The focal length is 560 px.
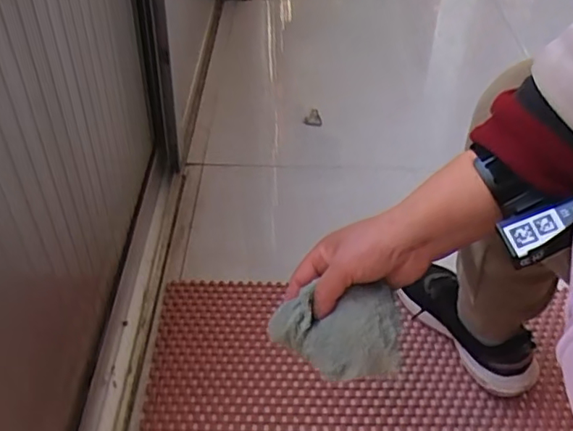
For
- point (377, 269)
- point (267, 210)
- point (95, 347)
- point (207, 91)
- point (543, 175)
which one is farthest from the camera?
point (207, 91)

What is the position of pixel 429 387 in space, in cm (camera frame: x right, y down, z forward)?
(19.6, 23.6, 76.7)

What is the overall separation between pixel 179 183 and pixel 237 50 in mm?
506

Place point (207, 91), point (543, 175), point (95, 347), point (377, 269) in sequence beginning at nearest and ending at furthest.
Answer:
point (543, 175)
point (377, 269)
point (95, 347)
point (207, 91)

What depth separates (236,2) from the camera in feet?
4.894

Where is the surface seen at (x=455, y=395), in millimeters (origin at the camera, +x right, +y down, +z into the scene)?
(229, 244, 758)

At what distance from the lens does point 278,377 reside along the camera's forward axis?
0.771m

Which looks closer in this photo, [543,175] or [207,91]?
[543,175]

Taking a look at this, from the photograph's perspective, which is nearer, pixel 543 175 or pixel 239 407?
pixel 543 175

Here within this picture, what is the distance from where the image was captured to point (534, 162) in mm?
395

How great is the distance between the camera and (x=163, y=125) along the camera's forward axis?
1.008 meters

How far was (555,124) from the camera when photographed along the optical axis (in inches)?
15.18

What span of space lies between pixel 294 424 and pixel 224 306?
21.0 cm

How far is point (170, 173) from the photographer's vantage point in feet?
3.374

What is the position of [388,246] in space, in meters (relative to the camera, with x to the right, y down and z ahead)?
(0.078, 0.024, 0.428)

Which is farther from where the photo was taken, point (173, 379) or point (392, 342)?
point (173, 379)

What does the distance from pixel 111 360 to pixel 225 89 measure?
67.3 centimetres

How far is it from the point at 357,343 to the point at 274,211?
582mm

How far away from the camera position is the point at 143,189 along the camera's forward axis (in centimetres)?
93.6

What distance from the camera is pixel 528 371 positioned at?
28.50 inches

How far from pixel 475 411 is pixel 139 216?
0.581 meters

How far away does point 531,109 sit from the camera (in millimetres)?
397

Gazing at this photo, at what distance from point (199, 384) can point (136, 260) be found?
23.4cm
